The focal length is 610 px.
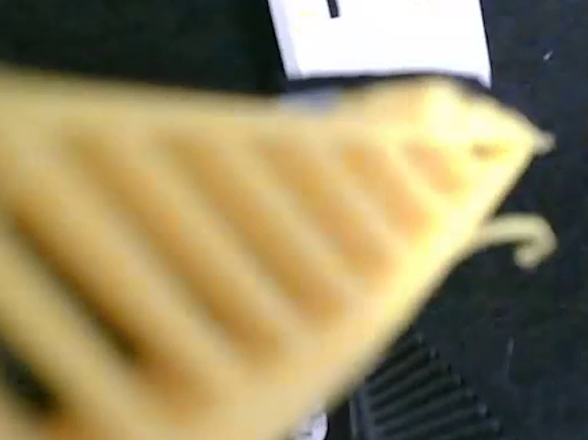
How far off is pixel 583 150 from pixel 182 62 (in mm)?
75

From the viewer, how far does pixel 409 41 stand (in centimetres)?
9.0

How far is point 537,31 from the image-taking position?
10.6cm

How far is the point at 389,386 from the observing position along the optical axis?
0.092m

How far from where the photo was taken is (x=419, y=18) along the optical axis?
8.9 cm

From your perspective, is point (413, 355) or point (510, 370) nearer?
point (413, 355)

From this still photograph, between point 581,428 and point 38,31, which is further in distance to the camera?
point 581,428

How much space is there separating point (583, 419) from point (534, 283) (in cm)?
3.6

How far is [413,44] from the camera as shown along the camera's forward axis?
3.54 inches

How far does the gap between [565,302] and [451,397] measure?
4.8 centimetres

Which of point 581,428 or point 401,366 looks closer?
point 401,366

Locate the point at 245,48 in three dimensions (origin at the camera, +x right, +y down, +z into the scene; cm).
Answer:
(-0.8, -2.9, 10.5)

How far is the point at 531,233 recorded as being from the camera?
0.389ft

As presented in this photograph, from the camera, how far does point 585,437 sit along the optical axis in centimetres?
13.4

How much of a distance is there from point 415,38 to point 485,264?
0.051 meters

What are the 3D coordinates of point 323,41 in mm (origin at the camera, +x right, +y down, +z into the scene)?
(4, -26, 88)

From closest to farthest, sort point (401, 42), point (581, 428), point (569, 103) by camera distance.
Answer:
point (401, 42), point (569, 103), point (581, 428)

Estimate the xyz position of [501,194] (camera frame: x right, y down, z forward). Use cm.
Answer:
(4.0, -0.5, 11.6)

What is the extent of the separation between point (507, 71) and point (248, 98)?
47 mm

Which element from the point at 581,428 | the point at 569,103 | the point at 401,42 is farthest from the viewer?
the point at 581,428

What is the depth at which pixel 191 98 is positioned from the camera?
0.108 metres

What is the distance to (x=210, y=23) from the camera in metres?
0.104
